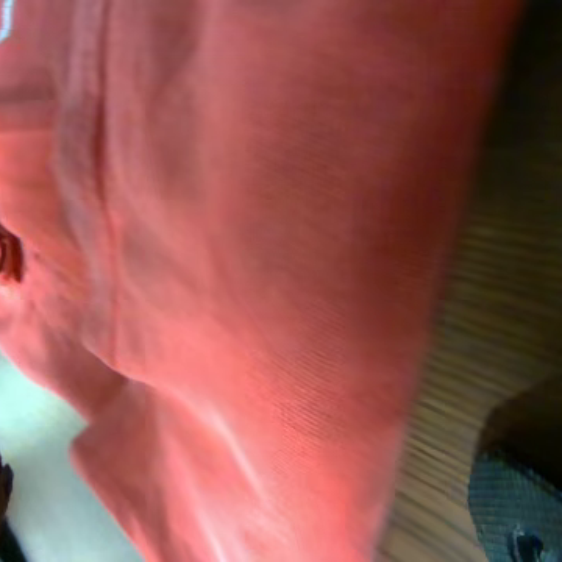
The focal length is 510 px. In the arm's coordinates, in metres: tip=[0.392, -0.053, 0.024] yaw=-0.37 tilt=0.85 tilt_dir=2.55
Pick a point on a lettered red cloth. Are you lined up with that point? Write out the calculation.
Lettered red cloth: pixel (177, 164)
Where the gripper would land if it went straight down: (302, 431)
Error right in the image ~ -0.033 m
Error up in the image ~ 0.054 m
Image right, in the arm's axes = (cos(yaw), sin(yaw)) = (cos(-0.37), sin(-0.37)) = (0.932, -0.362)
Image up, in the arm's axes = (-sin(yaw), cos(yaw)) = (0.362, 0.932)
Move = error right * image right + error up * image up = -0.033 * (0.932, -0.362) + 0.054 * (0.362, 0.932) = (-0.011, 0.062) m
New position = tip + move = (0.392, -0.053) + (-0.011, 0.062) = (0.381, 0.009) m
Distance to move = sqrt((-0.011)**2 + 0.062**2) = 0.063 m
Lined up (within 0.02 m)? 0.063 >= 0.02, so no
